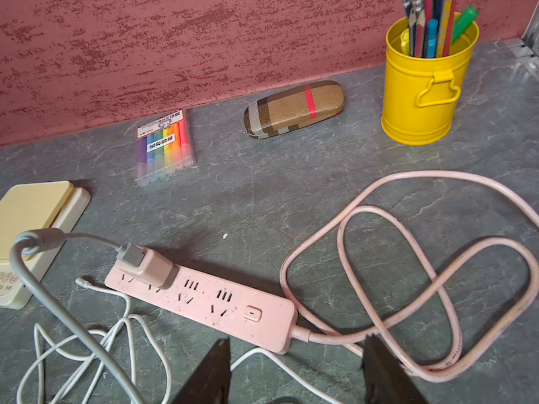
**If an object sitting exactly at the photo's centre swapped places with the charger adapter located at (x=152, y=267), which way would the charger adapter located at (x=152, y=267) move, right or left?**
Right

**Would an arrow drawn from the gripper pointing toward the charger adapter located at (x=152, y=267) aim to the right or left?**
Left

